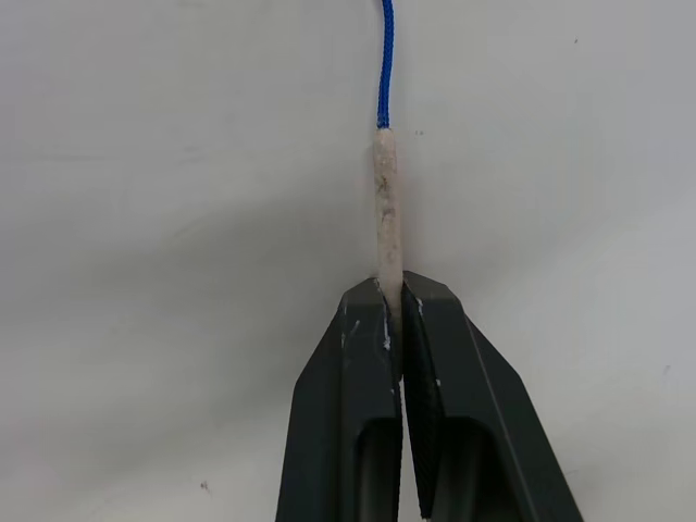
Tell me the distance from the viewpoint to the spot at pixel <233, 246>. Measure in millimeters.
91 mm
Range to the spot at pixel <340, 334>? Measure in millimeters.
70 mm
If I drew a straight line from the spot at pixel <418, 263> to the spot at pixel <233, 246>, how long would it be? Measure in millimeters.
41 mm
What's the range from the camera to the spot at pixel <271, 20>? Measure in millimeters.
86 mm
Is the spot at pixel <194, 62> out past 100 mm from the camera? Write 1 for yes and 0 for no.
0
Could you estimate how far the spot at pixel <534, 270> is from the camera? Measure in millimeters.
105 mm
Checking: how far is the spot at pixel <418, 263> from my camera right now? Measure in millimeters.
98 mm
